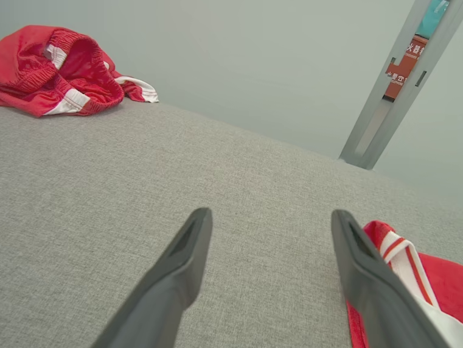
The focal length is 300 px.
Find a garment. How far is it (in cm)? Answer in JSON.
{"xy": [47, 74], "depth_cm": 33.8}
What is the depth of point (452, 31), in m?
0.58
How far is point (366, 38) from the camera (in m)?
0.61
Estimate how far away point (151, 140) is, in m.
0.35
